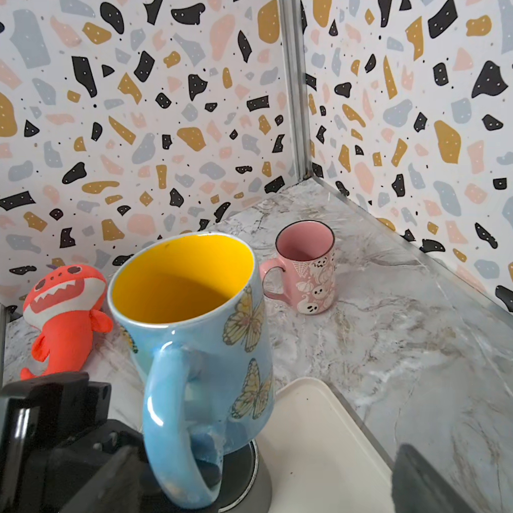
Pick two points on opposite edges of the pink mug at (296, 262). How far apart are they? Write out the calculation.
True span ≈ 13.2 cm
Opposite edges: (296, 222), (298, 311)
Apparent span = √((298 - 296)² + (311 - 222)²) = 89 px
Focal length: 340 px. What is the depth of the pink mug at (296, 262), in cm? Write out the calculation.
Depth = focal length · true span / apparent span = 340 · 13.2 / 89 = 50.4 cm
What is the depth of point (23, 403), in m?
0.158
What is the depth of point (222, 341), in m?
0.171
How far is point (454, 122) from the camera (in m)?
0.478
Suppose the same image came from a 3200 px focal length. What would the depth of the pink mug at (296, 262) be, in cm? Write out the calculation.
Depth = focal length · true span / apparent span = 3200 · 13.2 / 89 = 474.6 cm
